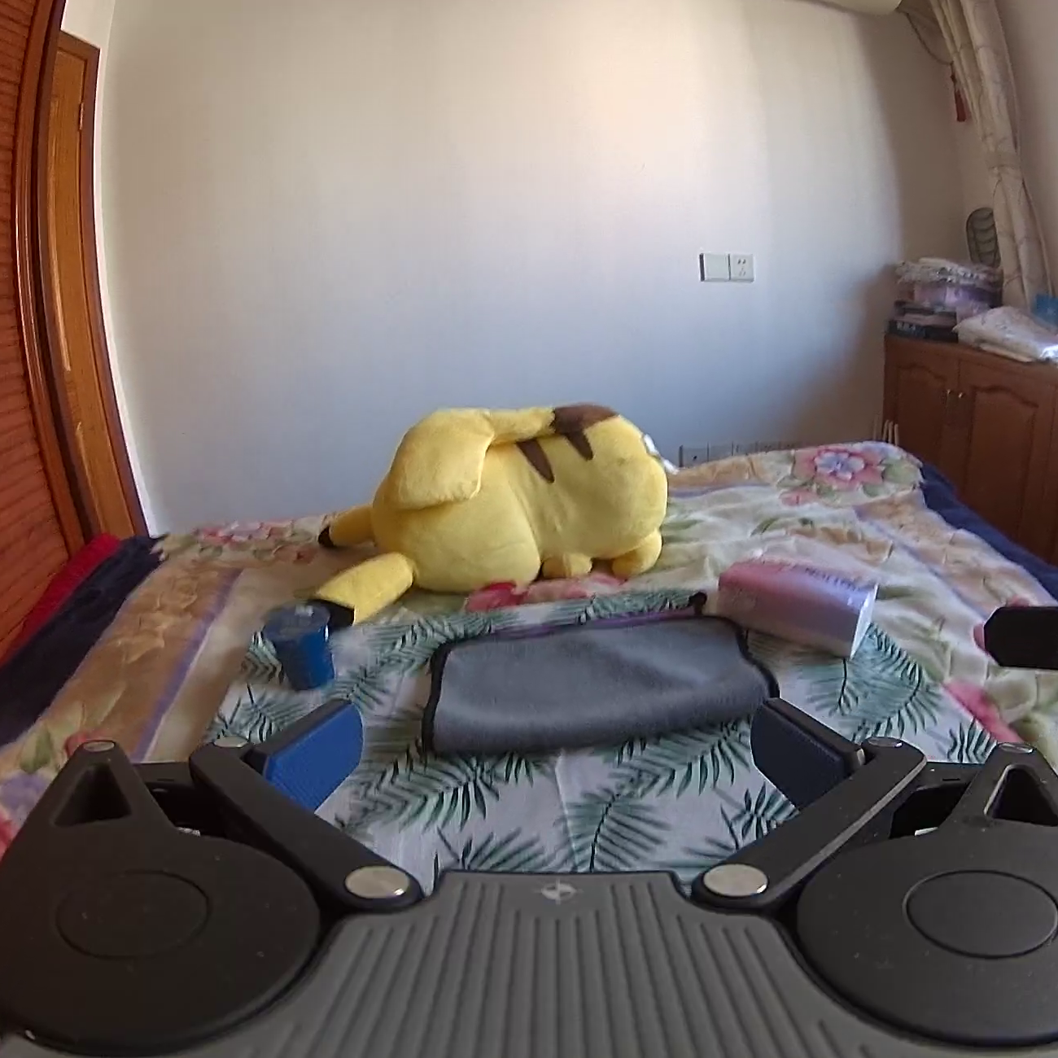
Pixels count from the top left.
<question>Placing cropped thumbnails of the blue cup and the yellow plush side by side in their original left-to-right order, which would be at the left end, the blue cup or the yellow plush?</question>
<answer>The blue cup.</answer>
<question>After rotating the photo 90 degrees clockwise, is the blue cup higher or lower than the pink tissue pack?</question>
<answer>Higher.</answer>
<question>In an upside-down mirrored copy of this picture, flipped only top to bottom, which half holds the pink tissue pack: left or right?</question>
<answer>Right.</answer>
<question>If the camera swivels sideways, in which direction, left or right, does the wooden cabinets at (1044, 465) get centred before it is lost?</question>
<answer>Right.</answer>
